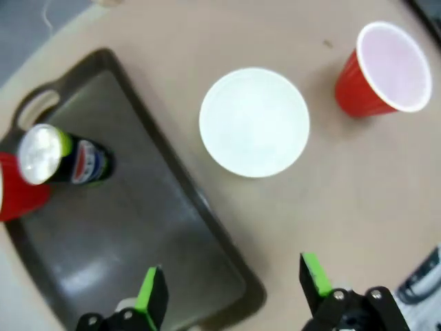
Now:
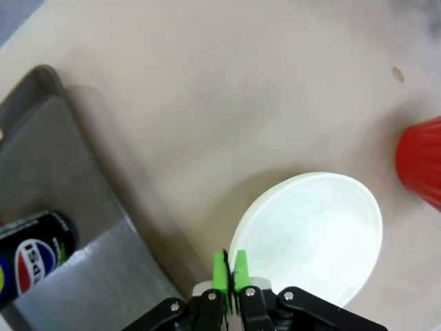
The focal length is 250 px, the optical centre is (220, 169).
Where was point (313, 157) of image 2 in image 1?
hidden
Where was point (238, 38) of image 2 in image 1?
[223, 34]
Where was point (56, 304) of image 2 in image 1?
[84, 235]
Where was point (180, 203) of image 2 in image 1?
[191, 128]
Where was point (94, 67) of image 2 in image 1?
[134, 53]
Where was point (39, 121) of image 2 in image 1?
[93, 87]
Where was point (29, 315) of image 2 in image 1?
[53, 259]
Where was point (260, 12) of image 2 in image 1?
[234, 19]
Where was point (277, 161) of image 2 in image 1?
hidden
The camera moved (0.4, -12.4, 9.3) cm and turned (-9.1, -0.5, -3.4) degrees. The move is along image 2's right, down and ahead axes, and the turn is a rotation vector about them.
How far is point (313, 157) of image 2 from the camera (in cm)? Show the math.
Same point in image 1: hidden, so can't triangulate
Depth ≈ 18.6 cm
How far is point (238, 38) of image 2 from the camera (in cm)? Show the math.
Same point in image 1: (223, 34)
Lens distortion: too large to triangulate
Depth ≈ 17.5 cm
